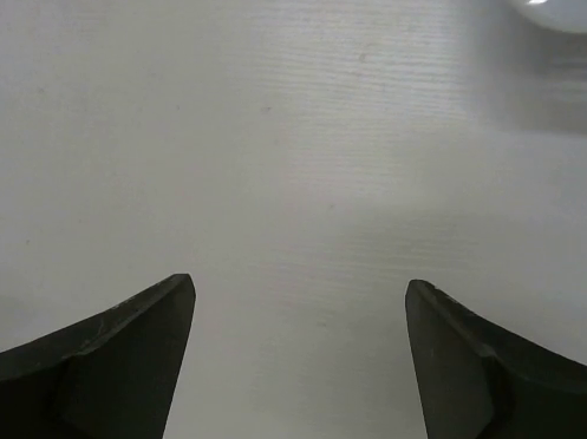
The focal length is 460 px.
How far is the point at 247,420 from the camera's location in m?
0.336

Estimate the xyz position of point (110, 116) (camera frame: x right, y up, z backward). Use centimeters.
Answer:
(-13.3, 7.5, -34.6)

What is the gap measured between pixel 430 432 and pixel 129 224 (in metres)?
0.285

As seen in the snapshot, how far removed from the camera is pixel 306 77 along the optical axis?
30.1 cm

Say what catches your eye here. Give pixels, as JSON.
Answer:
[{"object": "basket", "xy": [576, 10]}]

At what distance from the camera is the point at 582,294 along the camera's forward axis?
10.36 inches

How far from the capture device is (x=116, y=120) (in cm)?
34.5

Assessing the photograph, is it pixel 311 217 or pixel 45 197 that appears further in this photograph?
pixel 45 197

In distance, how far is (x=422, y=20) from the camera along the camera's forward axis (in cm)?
27.8

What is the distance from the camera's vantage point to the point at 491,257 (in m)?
0.277

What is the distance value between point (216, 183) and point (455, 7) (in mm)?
187

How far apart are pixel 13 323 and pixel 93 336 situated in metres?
0.359

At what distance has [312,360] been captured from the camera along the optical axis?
317 mm

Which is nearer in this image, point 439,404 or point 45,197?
point 439,404

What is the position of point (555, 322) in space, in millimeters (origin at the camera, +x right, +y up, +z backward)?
(159, -63, -269)

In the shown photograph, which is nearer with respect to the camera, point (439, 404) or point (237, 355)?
point (439, 404)

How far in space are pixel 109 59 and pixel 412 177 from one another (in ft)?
0.758

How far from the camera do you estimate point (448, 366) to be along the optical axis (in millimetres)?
102
